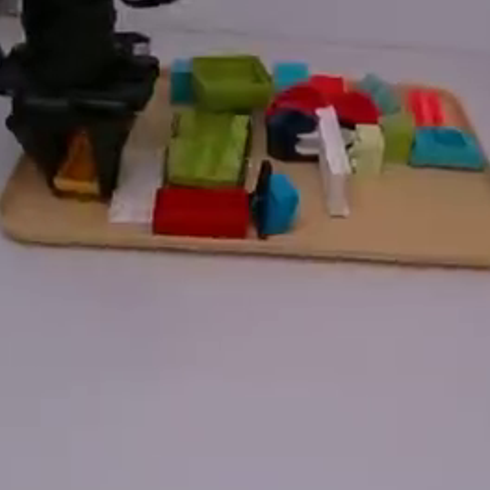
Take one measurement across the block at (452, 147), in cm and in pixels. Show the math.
Physical span ≈ 5.7 cm
Edges: (415, 145), (482, 150)
Apparent span = sqrt((482 - 415)^2 + (150 - 145)^2) = 67 px
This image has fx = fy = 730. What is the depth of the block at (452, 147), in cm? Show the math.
Depth = focal length * physical span / apparent span = 730 * 5.7 / 67 = 62.1 cm
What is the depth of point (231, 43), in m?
0.808
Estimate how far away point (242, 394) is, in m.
0.398
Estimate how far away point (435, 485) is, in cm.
36.1
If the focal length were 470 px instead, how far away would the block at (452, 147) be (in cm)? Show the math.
Depth = focal length * physical span / apparent span = 470 * 5.7 / 67 = 40.0 cm
